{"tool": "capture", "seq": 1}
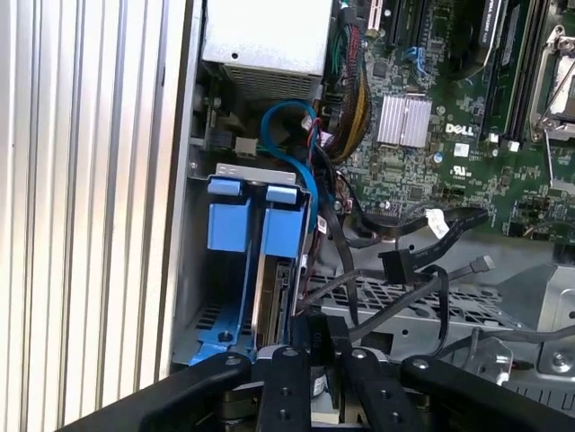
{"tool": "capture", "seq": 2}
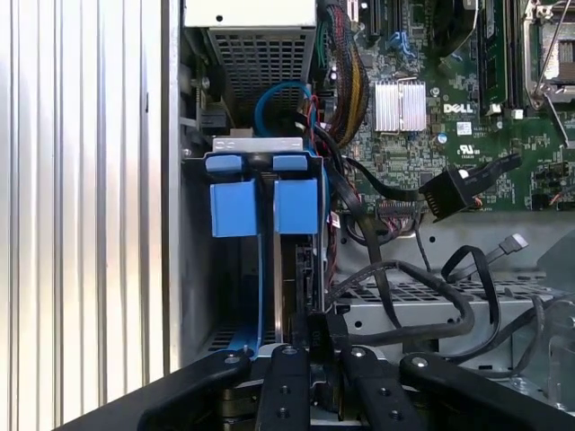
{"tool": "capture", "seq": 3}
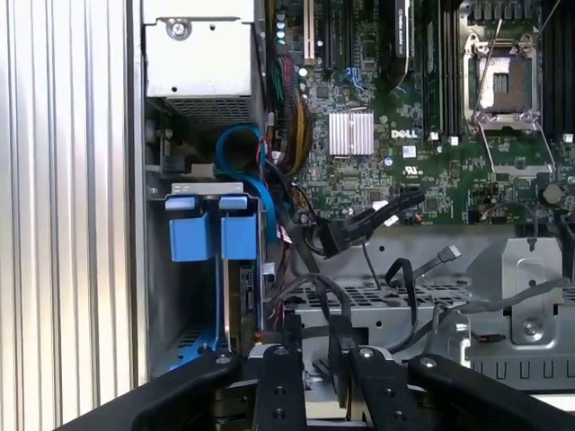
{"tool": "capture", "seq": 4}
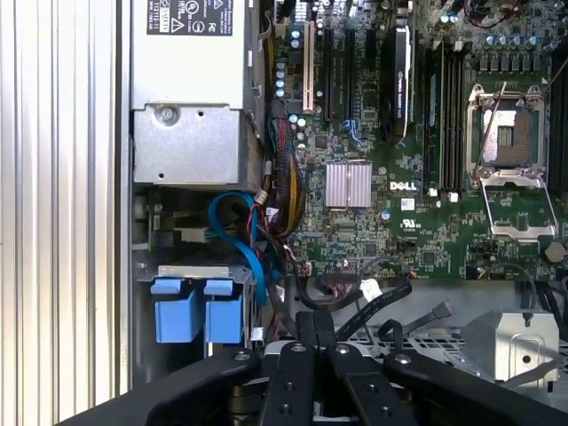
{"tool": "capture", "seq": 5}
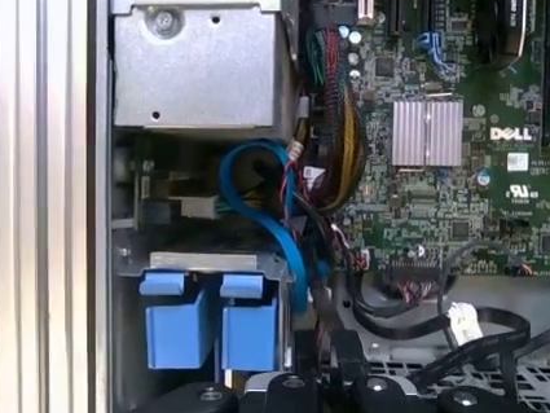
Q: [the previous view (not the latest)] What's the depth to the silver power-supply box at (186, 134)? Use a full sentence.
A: The silver power-supply box at (186, 134) appears at a camera distance of 20.4 centimeters.
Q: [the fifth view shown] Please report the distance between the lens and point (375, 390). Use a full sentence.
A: Relative to the camera, point (375, 390) sits at a depth of 11.4 centimeters.
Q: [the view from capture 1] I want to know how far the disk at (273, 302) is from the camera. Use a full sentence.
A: Along the camera's viewing axis, the disk at (273, 302) is 21.1 centimeters out.
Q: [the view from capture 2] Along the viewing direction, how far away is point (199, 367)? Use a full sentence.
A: The picture puts point (199, 367) at a depth of 10.5 centimeters.
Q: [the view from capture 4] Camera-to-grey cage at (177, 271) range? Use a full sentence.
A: The grey cage at (177, 271) lies at roughly 21.6 centimeters from the camera.
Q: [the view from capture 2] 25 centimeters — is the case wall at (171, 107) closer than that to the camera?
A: Yep
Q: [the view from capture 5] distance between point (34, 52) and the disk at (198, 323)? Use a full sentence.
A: A string stretched from point (34, 52) to the disk at (198, 323) would measure 26.6 centimeters.
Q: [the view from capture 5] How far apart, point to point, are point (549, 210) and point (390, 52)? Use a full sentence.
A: The segment joining point (549, 210) and point (390, 52) has a length of 14.5 centimeters.
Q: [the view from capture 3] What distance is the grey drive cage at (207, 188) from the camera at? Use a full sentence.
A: The camera is separated from the grey drive cage at (207, 188) by 21.8 centimeters.
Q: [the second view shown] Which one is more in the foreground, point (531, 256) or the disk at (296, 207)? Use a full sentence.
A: From the camera's viewpoint, the closer of point (531, 256) and the disk at (296, 207) is the disk at (296, 207).
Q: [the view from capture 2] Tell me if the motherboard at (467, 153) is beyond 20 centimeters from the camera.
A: Yep
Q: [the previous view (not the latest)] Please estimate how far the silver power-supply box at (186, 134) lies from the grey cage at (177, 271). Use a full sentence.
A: The Euclidean distance from the silver power-supply box at (186, 134) to the grey cage at (177, 271) measures 8.3 centimeters.
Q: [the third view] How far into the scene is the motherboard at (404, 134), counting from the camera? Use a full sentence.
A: The distance between the lens and the motherboard at (404, 134) is 35.4 centimeters.
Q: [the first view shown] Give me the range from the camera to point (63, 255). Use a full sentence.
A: The picture puts point (63, 255) at a depth of 36.2 centimeters.
